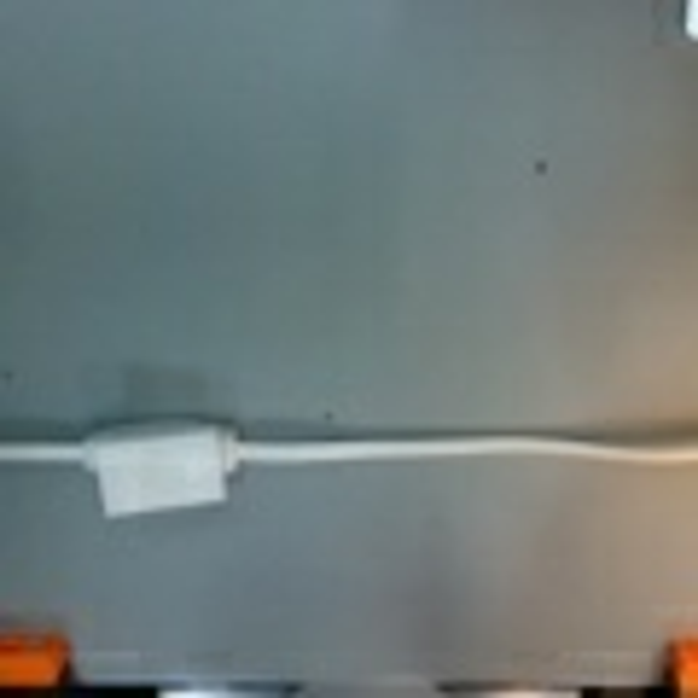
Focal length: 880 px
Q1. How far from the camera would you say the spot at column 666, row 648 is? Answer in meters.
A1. Approx. 0.385 meters.

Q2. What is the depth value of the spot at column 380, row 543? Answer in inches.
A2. Approx. 14.4 inches.

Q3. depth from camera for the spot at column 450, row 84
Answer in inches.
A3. Approx. 11.7 inches.

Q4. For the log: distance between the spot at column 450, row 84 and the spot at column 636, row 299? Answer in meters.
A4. Approx. 0.104 meters.

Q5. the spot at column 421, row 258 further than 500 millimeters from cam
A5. No.

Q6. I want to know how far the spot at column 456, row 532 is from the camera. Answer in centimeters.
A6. Approx. 36.4 centimeters.

